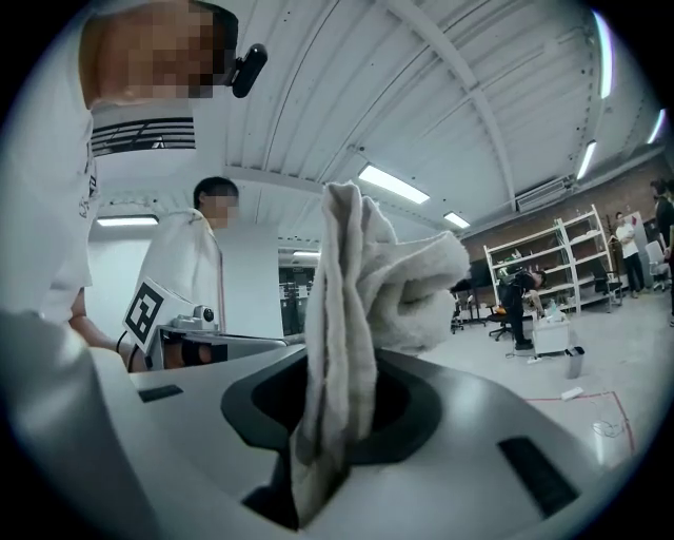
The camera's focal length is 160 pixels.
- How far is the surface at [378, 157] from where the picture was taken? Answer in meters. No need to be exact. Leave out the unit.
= 1.7
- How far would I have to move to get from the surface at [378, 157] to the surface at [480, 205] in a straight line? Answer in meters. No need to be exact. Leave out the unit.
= 3.0
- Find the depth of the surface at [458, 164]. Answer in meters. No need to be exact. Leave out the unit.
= 1.8
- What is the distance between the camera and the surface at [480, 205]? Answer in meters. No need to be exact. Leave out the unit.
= 2.8
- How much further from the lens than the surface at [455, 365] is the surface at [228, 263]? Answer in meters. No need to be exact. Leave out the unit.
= 0.5
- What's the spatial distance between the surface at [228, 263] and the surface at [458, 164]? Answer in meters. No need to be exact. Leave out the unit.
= 4.0
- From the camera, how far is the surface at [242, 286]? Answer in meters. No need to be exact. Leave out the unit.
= 2.4
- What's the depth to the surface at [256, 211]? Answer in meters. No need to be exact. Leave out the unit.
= 2.5
